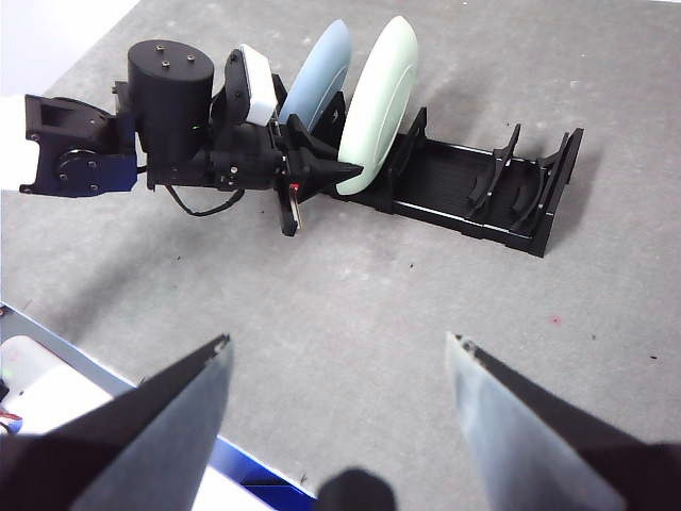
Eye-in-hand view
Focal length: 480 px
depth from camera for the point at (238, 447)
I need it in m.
0.481
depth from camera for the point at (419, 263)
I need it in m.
0.545
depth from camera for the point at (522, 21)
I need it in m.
0.711
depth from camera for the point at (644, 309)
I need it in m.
0.469
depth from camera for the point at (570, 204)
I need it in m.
0.544
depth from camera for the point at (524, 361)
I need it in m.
0.468
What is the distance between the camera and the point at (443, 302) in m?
0.516
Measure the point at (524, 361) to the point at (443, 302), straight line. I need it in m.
0.099
